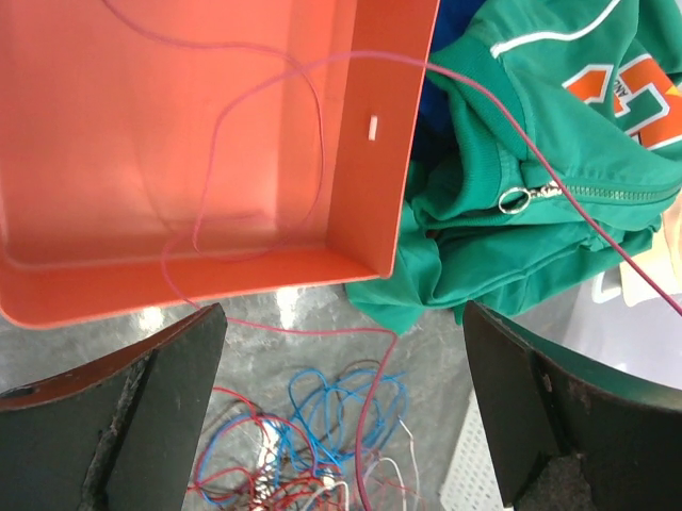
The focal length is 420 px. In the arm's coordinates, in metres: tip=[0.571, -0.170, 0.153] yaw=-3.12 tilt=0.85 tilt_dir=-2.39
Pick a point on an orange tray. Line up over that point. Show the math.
Orange tray: pixel (110, 111)
Where the gripper would land: (198, 230)
Error right in the picture ≈ -0.037 m
Error up in the picture ≈ 0.067 m
Picture right, in the arm's axes = (cos(yaw), sin(yaw)) = (cos(-3.12), sin(-3.12)) = (-1.000, -0.022)
Picture up, in the arm's axes = (-sin(yaw), cos(yaw)) = (0.022, -1.000)
Move = error right × picture right + error up × picture up = -0.037 × (-1.000, -0.022) + 0.067 × (0.022, -1.000) = (0.038, -0.066) m
Target = tip + move = (0.571, -0.170) + (0.038, -0.066) = (0.609, -0.236) m
Distance to move = √(0.038² + (-0.066)²) = 0.076 m
Lined up before moving (within 0.02 m)? 0.076 ≥ 0.02, so no
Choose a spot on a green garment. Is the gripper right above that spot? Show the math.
Green garment: pixel (571, 66)
Where the gripper would land: (198, 230)
Error right in the picture ≈ 0.233 m
Error up in the picture ≈ 0.093 m
Picture right, in the arm's axes = (cos(yaw), sin(yaw)) = (cos(-3.12), sin(-3.12)) = (-1.000, -0.022)
Picture up, in the arm's axes = (-sin(yaw), cos(yaw)) = (0.022, -1.000)
Move = error right × picture right + error up × picture up = 0.233 × (-1.000, -0.022) + 0.093 × (0.022, -1.000) = (-0.231, -0.098) m
Target = tip + move = (0.571, -0.170) + (-0.231, -0.098) = (0.340, -0.268) m
Distance to move = √((-0.231)² + (-0.098)²) = 0.251 m
Lined up (within 0.02 m)? 0.251 ≥ 0.02, so no
